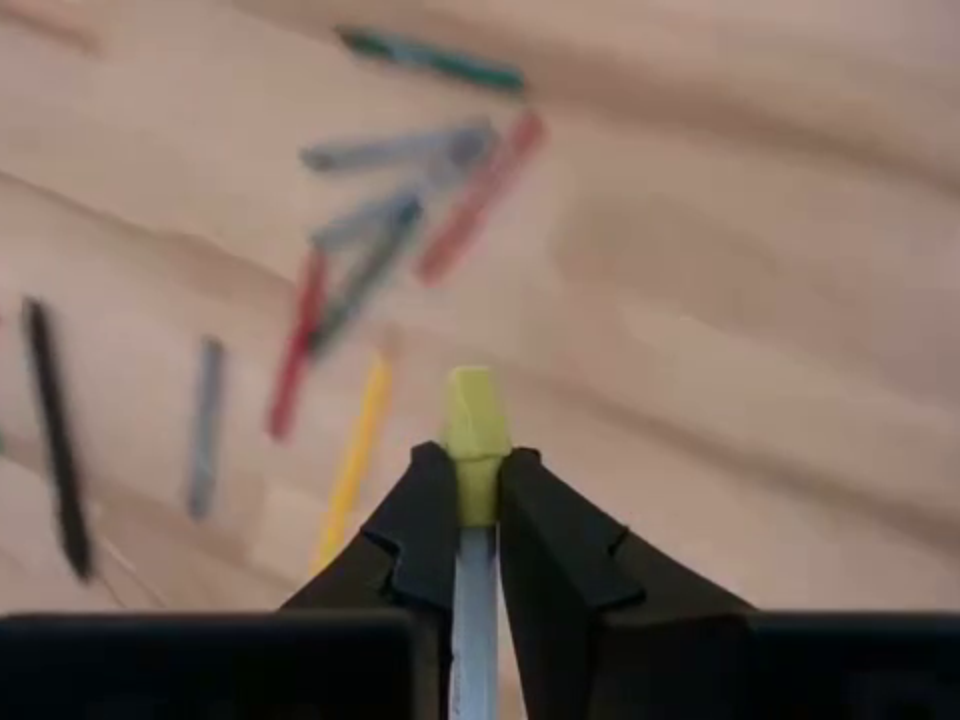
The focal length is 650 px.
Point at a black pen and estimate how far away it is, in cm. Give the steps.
Pixel: (75, 543)
Edge pixels: (31, 298), (82, 579)
Size in the image = √((82 − 31)² + (579 − 298)²) = 286 px
Real size ≈ 14.6 cm
Depth = focal length × real size / size in the image = 650 × 14.6 / 286 = 33.2 cm
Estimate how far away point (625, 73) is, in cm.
27.9
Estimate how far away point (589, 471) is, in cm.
28.5
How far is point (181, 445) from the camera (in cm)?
31.8
